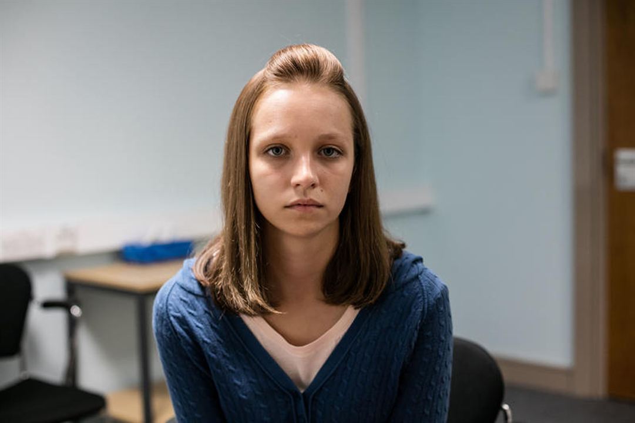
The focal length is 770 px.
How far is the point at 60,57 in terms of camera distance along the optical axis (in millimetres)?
2576

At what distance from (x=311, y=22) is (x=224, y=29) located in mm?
319

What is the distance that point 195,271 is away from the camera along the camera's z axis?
4.04 ft

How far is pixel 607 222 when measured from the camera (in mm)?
3348

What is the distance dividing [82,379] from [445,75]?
217 centimetres

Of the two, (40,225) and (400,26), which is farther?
(400,26)

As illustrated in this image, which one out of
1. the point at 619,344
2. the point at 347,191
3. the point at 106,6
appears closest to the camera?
the point at 347,191

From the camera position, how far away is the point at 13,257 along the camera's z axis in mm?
2539

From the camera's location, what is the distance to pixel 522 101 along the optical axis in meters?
3.52

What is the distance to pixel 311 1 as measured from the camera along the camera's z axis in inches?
105

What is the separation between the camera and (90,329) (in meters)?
2.85

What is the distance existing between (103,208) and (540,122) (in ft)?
6.38

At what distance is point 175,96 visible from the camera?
2.90 m

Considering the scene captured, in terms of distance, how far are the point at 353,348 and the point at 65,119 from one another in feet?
5.80

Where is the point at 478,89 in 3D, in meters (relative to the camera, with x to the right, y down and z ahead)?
(0.76, -0.58, 3.66)

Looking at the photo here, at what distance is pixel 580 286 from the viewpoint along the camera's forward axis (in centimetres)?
342

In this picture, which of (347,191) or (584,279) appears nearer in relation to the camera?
(347,191)

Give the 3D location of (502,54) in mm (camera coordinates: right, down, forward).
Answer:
(850, -719, 3559)

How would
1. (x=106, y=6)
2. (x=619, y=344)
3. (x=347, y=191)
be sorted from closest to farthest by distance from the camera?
(x=347, y=191)
(x=106, y=6)
(x=619, y=344)

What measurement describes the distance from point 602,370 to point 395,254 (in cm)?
249

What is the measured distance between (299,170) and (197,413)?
42cm

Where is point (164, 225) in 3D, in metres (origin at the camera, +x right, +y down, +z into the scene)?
(-0.59, 0.06, 2.97)

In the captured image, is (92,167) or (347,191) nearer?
(347,191)
